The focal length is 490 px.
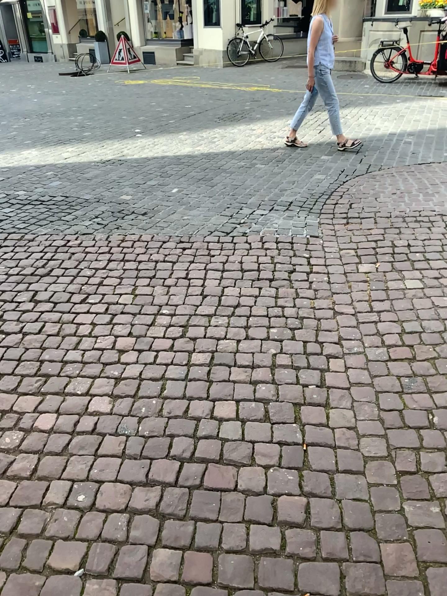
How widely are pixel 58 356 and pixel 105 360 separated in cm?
25

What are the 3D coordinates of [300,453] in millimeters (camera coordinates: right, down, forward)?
(292, 609, 1847)

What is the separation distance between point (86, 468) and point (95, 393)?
430 mm

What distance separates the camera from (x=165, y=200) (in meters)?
4.45

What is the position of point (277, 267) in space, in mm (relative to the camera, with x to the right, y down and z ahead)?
(359, -156, 3240)

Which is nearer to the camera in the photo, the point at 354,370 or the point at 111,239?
the point at 354,370

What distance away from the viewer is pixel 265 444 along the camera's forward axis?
1.89 metres

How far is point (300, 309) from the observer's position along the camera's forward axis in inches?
109

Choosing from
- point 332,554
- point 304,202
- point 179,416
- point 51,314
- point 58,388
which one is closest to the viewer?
point 332,554

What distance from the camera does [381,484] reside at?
5.58 ft

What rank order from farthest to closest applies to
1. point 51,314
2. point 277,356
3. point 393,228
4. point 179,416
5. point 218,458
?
1. point 393,228
2. point 51,314
3. point 277,356
4. point 179,416
5. point 218,458

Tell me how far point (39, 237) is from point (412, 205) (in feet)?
9.86

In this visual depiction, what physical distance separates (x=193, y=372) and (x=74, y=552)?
0.94 meters

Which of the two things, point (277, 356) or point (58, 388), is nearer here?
point (58, 388)

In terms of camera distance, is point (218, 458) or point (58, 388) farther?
point (58, 388)

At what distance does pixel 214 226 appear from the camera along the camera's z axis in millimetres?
3920

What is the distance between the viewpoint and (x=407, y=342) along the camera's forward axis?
7.95ft

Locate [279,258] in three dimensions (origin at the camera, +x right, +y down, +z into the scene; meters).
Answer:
(0.39, -0.23, 3.37)

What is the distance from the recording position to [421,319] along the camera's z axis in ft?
8.44

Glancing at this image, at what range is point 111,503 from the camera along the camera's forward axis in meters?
1.68

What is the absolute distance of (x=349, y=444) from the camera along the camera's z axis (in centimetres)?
188

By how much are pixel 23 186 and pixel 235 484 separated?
4125 mm

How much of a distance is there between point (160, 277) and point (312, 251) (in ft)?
3.55
